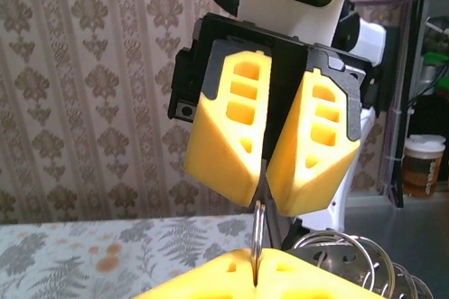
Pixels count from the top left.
<question>Which side of the cup would you tap to send it away from the middle of the picture, right or left?</question>
<answer>left</answer>
<question>To get the cup out of the picture by the longest sideways route, do I slide it right or left?</question>
<answer>left</answer>
